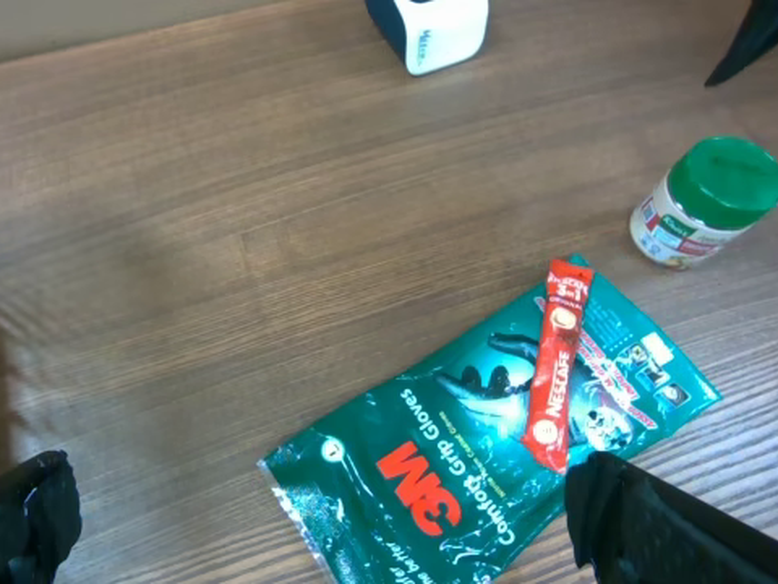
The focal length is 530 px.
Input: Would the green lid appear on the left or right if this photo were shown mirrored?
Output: Left.
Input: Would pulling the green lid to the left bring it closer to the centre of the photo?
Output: Yes.
